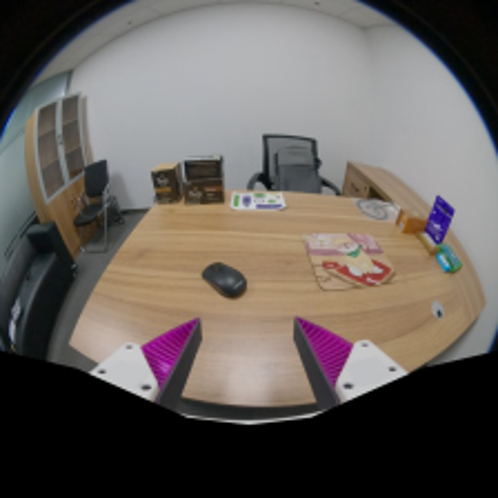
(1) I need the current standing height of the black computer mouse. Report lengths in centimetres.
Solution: 2.9 centimeters
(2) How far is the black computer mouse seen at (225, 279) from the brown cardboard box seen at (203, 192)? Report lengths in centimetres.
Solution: 39.4 centimeters
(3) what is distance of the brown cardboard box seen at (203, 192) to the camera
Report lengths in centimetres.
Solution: 66.6 centimeters
